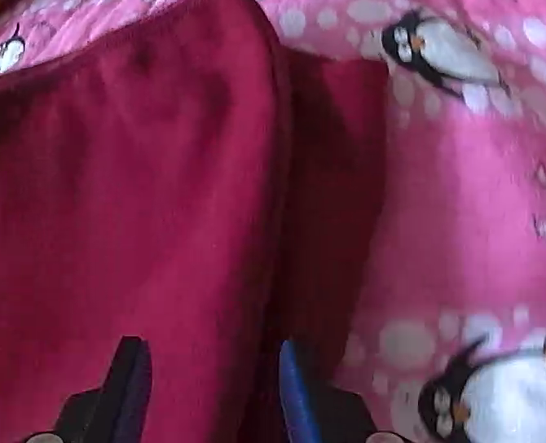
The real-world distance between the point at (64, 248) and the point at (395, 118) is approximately 152 mm.
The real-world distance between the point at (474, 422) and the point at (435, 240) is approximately 66 mm.
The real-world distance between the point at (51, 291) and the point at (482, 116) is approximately 194 mm.
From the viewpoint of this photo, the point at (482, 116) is 181 mm away.
